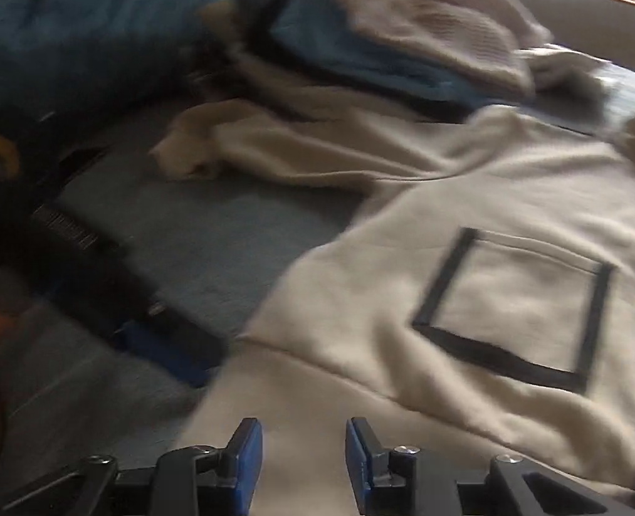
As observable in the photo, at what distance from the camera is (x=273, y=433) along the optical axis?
0.751ft

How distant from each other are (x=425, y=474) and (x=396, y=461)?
0.041 ft

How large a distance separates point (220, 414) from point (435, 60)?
49.0cm

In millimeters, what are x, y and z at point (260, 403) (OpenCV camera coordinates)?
(-31, 78, 243)

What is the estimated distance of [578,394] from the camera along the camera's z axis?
221 mm

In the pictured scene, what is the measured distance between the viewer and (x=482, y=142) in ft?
1.45

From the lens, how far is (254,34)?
0.55 m

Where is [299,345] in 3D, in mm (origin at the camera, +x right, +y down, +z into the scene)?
(-10, 51, 268)

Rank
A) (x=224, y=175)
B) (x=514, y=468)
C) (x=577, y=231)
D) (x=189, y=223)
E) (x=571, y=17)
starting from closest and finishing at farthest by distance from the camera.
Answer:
(x=514, y=468) → (x=577, y=231) → (x=189, y=223) → (x=224, y=175) → (x=571, y=17)

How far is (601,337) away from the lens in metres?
0.25

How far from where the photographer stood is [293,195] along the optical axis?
1.407 ft

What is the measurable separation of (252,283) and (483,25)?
0.52m

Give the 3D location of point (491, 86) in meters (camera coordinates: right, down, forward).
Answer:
(0.219, -0.222, 0.541)

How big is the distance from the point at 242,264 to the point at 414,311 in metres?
0.14

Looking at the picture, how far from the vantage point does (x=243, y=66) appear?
23.25 inches

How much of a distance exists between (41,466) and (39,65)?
610 millimetres

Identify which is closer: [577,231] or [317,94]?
[577,231]

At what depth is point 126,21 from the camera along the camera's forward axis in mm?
660

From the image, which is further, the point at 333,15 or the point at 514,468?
the point at 333,15

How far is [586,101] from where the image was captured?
23.64 inches

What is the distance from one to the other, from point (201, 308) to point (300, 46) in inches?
14.70

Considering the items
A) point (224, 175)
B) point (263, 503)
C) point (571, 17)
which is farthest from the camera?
point (571, 17)

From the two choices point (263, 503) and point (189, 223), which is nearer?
point (263, 503)
